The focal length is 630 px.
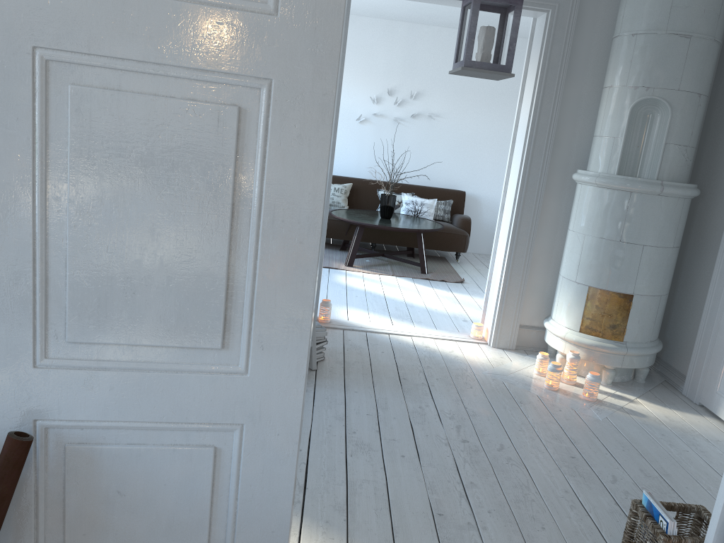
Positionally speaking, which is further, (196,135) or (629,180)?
(629,180)

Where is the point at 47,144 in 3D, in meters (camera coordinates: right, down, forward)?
(-0.58, -0.25, 1.15)

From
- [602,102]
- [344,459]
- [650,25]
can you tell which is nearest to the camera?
[344,459]

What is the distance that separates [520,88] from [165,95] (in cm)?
378

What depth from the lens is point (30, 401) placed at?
49.5 inches

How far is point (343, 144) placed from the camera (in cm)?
816

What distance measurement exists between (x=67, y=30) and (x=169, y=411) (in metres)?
0.76

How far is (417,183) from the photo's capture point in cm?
832

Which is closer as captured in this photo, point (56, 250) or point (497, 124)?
point (56, 250)

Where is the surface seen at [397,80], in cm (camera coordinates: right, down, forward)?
(46, -259, 799)

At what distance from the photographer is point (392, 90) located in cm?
802

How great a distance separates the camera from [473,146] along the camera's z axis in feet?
27.0

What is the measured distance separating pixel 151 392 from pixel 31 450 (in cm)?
27

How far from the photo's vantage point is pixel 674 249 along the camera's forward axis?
156 inches

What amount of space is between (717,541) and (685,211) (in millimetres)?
2543

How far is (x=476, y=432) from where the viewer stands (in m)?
3.21

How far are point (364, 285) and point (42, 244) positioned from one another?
15.9 feet

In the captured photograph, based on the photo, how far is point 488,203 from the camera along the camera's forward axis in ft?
27.6

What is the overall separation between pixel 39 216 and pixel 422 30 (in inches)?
294

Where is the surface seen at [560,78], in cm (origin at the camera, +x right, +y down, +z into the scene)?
(132, -136, 417)

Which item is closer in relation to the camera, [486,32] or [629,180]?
[486,32]

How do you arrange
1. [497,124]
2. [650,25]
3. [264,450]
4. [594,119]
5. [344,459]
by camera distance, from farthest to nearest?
[497,124] > [594,119] > [650,25] > [344,459] > [264,450]

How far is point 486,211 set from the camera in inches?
332
